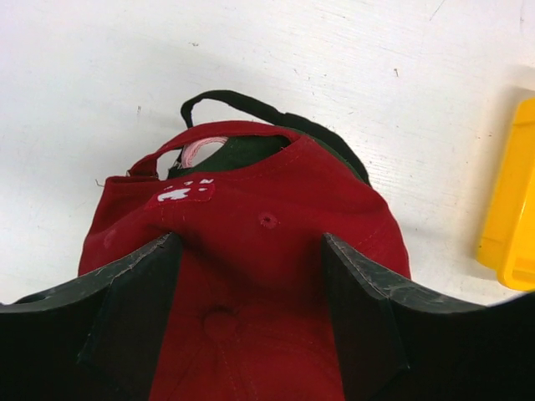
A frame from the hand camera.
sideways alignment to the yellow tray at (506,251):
right by 297 mm
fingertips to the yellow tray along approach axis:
122 mm
